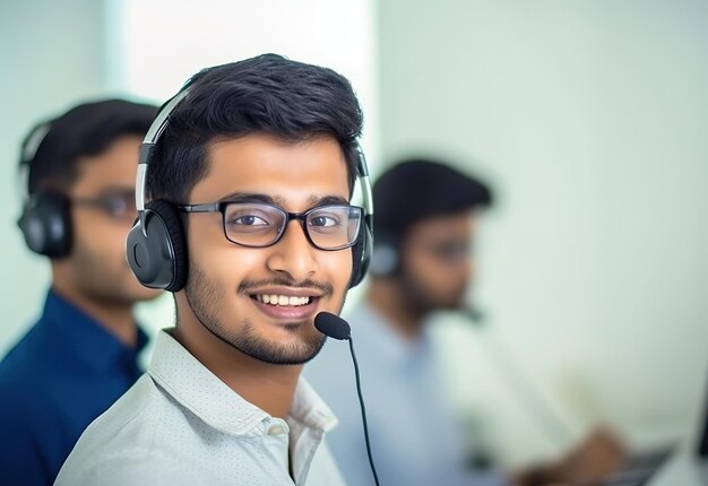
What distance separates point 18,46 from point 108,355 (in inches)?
64.1

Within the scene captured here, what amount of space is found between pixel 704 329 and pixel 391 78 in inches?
54.7

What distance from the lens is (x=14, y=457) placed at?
3.47 ft

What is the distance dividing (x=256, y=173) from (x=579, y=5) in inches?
95.6

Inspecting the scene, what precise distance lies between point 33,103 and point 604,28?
1.90m

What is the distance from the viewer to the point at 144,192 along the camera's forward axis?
35.6 inches

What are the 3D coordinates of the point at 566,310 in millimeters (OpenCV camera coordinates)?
(744, 236, 3006)

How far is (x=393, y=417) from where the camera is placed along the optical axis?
2066mm

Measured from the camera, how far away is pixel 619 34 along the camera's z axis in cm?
294

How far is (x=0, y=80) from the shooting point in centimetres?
255

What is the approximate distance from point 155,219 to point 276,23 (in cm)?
174

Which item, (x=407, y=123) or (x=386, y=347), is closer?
(x=386, y=347)

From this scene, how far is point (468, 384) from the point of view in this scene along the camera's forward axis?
10.00 ft

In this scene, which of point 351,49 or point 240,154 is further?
point 351,49

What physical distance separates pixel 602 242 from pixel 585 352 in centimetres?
39

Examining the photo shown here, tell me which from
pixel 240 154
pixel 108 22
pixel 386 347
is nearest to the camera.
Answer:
pixel 240 154

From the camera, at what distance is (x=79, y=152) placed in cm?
131

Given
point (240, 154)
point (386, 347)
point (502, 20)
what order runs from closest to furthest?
point (240, 154), point (386, 347), point (502, 20)

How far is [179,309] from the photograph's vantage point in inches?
37.3

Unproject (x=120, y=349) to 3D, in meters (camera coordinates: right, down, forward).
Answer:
(-0.36, 0.16, 1.31)

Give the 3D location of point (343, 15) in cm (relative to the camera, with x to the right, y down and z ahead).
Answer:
(-3, -74, 279)

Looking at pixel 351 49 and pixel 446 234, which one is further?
pixel 351 49

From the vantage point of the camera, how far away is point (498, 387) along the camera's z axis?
306cm
